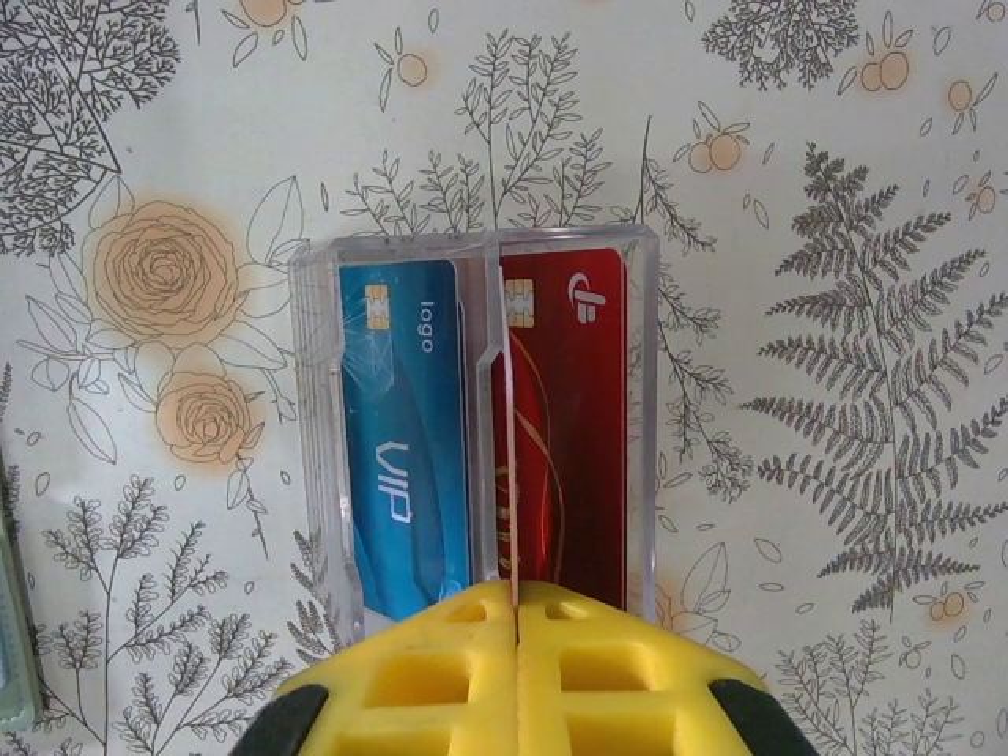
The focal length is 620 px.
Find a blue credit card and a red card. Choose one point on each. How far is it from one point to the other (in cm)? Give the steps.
Blue credit card: at (426, 369), depth ≈ 12.6 cm
Red card: at (564, 295), depth ≈ 11.4 cm
Offset in the image plane ≈ 3.0 cm
Depth offset = 12.6 - 11.4 = 1.2 cm
Total distance = √(offset in the image plane² + depth offset²) = √(3.0² + 1.2²) = 3.2 cm
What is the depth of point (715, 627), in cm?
20.6
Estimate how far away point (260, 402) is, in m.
0.18
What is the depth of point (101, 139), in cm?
16.2
